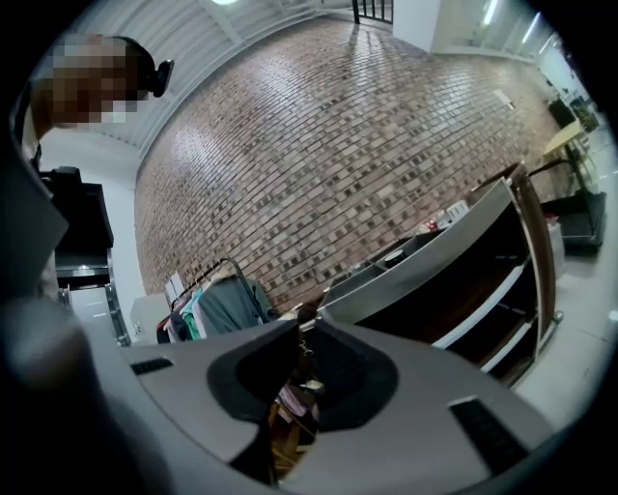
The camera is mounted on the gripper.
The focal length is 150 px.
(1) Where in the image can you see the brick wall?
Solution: [319, 145]
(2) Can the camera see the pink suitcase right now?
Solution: Nope
